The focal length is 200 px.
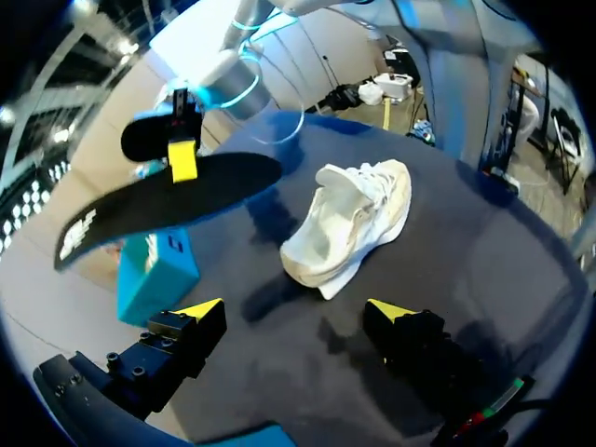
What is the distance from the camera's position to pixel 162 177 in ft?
0.46

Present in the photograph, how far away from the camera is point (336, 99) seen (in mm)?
1955

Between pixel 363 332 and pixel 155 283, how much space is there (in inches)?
18.79

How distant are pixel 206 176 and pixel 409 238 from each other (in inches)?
12.48

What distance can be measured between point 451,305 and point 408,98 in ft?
7.90

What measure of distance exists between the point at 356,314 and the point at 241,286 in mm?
247

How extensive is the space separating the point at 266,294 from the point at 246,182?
27.1cm

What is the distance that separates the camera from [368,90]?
5.723ft

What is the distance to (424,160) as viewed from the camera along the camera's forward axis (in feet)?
1.17

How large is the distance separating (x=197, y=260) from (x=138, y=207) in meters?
0.45

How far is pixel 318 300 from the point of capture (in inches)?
12.60

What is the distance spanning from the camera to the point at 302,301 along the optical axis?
0.33 meters

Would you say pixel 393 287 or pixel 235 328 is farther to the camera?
pixel 235 328

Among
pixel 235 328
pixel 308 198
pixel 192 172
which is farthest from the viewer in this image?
pixel 308 198

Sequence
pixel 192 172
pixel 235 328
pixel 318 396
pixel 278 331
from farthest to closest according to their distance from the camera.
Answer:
1. pixel 235 328
2. pixel 278 331
3. pixel 318 396
4. pixel 192 172

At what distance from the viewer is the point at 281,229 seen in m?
0.44

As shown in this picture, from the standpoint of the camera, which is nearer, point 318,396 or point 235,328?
point 318,396

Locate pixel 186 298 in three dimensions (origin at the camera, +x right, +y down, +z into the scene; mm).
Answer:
(-304, 196, 462)

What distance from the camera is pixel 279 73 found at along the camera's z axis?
1.68 metres

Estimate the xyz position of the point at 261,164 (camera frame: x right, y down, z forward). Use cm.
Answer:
(-3.4, -6.1, 18.1)

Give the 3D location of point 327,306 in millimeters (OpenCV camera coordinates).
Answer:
(52, 131, 308)

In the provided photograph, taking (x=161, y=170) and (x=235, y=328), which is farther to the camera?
(x=235, y=328)

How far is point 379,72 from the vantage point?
6.338ft
